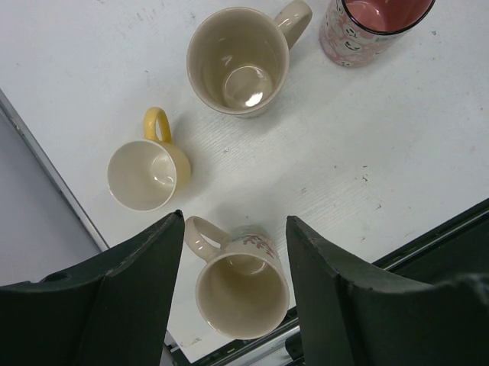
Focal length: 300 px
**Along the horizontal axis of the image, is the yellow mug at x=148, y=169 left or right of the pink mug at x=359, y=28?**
left

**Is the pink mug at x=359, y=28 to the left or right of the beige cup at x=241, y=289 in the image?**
right

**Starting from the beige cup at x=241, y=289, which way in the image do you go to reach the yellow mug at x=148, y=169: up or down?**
up

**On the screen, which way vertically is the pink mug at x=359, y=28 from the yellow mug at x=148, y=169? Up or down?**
up

